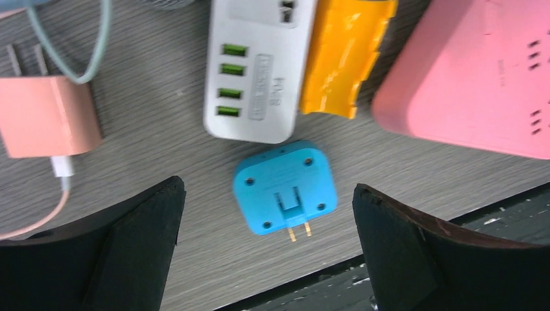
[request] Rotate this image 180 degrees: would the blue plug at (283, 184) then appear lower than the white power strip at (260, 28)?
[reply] No.
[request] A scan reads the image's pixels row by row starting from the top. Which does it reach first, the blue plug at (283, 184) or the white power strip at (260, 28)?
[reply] The white power strip.
